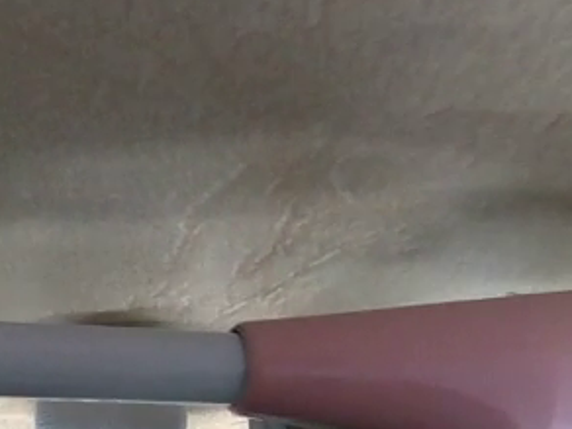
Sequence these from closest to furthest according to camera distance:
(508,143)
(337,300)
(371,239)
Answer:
1. (508,143)
2. (371,239)
3. (337,300)

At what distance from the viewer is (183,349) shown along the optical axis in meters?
0.075

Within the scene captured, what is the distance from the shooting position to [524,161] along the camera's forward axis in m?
0.096

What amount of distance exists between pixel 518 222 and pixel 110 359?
5.9 centimetres

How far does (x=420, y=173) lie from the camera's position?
96 mm

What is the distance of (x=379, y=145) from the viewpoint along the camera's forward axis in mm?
89

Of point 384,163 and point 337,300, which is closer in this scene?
point 384,163

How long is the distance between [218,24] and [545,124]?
3.7 centimetres

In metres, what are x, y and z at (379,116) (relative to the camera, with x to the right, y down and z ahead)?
(0.008, -0.009, 0.084)

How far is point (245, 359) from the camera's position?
0.251 feet

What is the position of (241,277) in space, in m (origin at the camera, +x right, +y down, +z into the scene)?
(-0.007, 0.009, 0.122)

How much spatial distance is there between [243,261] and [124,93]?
4.5 centimetres

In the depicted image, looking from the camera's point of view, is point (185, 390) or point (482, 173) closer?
point (185, 390)

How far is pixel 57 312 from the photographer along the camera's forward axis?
0.130m

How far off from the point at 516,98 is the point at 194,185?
1.28 inches

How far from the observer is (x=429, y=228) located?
0.111 metres

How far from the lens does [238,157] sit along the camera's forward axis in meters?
0.088

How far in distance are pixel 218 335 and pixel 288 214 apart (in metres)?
0.029

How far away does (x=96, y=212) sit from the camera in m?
0.097

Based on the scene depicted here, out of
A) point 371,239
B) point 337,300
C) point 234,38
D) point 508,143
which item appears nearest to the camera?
point 234,38

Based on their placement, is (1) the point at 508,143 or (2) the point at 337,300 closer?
(1) the point at 508,143

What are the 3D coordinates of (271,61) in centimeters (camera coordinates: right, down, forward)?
(-0.2, -1.3, 7.4)
